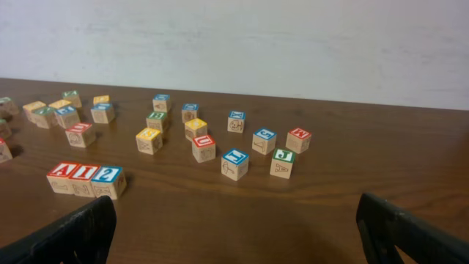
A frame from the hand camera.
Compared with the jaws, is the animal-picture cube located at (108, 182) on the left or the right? left
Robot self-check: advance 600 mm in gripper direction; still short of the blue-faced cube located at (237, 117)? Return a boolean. false
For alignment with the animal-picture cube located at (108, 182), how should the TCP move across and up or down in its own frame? 15.4 cm to the left and 10.8 cm down
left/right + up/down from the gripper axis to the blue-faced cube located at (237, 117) 0.7 cm to the right and 9.2 cm down
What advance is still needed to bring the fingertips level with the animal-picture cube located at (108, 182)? 16.7 cm
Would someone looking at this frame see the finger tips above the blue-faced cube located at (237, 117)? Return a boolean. false
